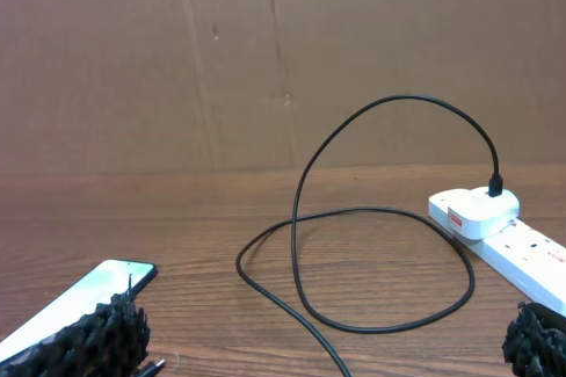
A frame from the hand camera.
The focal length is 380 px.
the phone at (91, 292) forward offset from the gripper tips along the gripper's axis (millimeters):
232
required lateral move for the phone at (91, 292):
left
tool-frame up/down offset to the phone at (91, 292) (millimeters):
down: 194
